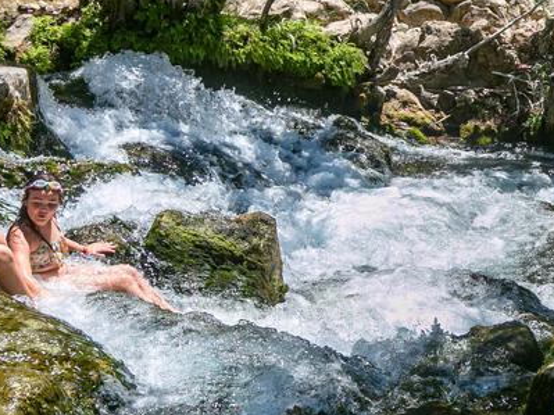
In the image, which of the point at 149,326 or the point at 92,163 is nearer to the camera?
the point at 149,326

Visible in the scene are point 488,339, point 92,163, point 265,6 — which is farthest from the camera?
point 265,6

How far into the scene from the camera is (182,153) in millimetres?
10705

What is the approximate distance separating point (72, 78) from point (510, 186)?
18.0ft

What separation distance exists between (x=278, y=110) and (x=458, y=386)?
314 inches

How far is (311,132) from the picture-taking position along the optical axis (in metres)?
12.2

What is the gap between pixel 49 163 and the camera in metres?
8.55

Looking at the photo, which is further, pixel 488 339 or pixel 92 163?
pixel 92 163

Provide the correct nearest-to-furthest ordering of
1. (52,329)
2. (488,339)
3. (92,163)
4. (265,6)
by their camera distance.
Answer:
(52,329), (488,339), (92,163), (265,6)

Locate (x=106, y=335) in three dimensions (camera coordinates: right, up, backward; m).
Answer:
(-0.87, -0.66, -5.18)

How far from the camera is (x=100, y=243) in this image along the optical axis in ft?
21.9

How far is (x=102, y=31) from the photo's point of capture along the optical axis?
13.2 m

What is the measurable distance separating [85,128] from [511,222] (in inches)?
189

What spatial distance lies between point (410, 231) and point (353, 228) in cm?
57

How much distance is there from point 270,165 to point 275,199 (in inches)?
51.0

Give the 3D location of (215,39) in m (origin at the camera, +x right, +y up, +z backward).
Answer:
(-0.82, 2.34, -13.16)

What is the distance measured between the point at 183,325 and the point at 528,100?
31.6 ft

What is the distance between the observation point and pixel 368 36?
14.3 m

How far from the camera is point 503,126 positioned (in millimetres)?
13663

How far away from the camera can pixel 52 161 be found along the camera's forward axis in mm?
8623

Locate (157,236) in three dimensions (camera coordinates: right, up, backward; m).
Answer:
(-0.82, -0.19, -6.93)

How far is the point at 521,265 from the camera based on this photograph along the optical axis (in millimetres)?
8381
